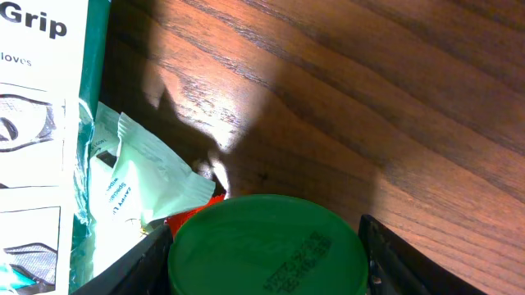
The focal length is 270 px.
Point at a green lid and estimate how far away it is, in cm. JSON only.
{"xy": [265, 245], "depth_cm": 8.4}
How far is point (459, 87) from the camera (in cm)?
9.8
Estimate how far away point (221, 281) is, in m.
0.074
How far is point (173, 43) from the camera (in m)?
0.109
